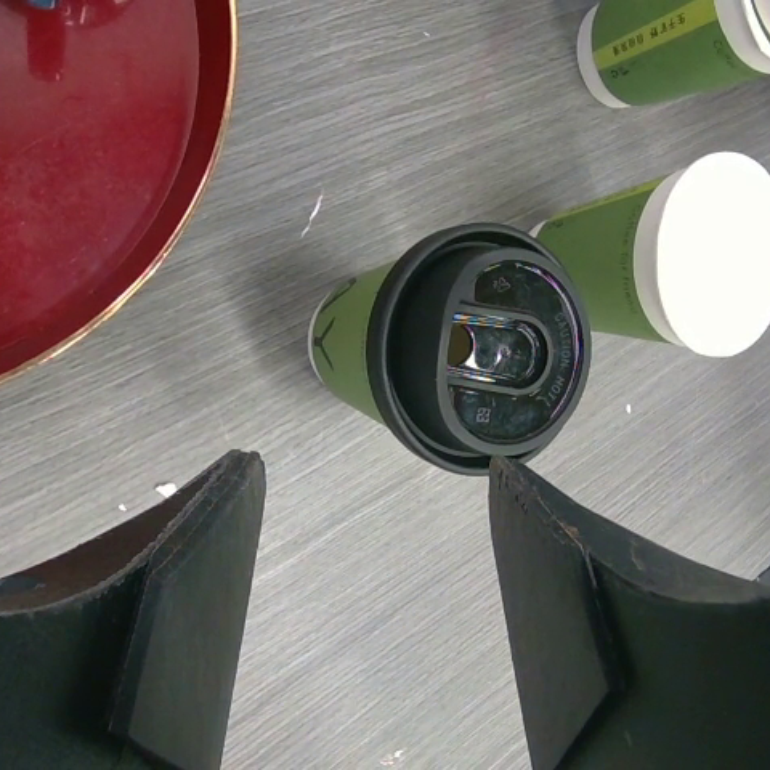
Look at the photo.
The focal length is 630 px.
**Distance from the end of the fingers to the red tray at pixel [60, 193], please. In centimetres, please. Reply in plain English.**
Straight-line range from the fingertips to the red tray at pixel [60, 193]: 19 centimetres.

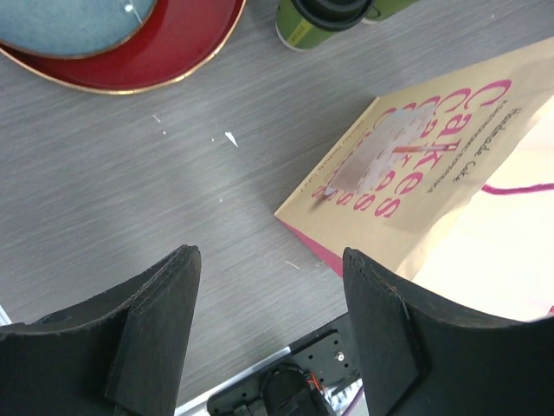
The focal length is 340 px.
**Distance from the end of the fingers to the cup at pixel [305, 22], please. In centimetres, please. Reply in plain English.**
Straight-line range from the fingertips to the cup at pixel [305, 22]: 27 centimetres.

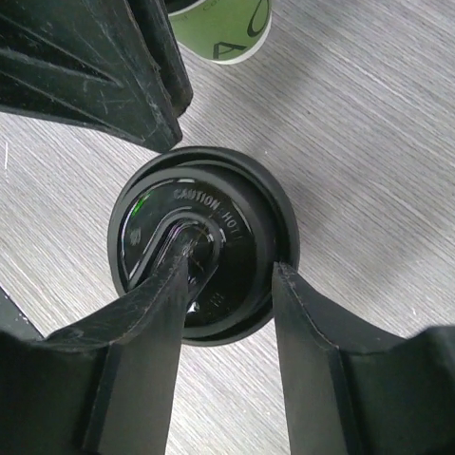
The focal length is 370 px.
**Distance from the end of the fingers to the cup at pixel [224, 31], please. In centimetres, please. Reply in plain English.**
Straight-line range from the fingertips to the cup at pixel [224, 31]: 14 centimetres.

